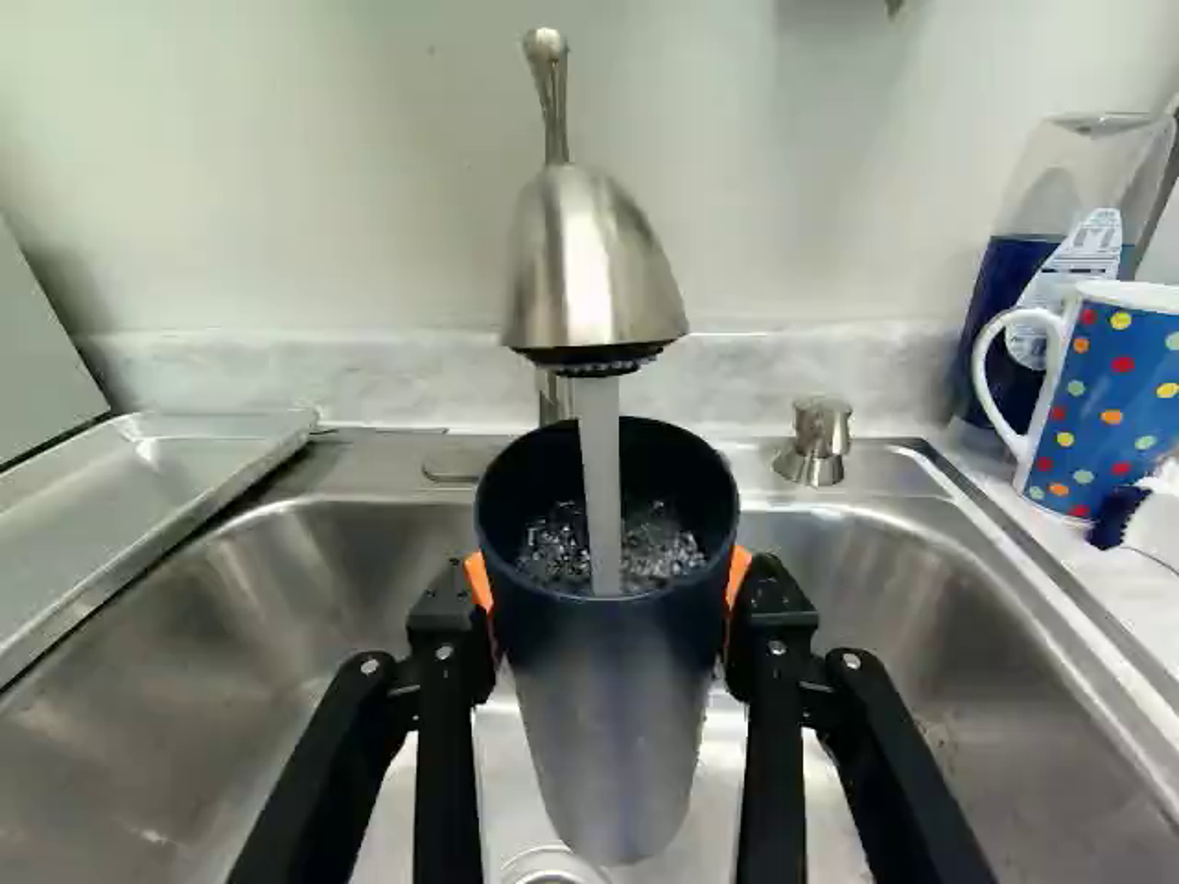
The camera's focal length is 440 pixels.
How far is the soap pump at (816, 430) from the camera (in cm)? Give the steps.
True size ≈ 6.6 cm
Edge pixels: (804, 483), (824, 398)
Size in the image = √((824 − 804)² + (483 − 398)²) = 87 px
Distance from the camera = focal length × true size / size in the image = 440 × 6.6 / 87 = 33.4 cm
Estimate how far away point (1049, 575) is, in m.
0.256
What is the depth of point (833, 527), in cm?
31.7
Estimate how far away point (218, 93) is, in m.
0.343
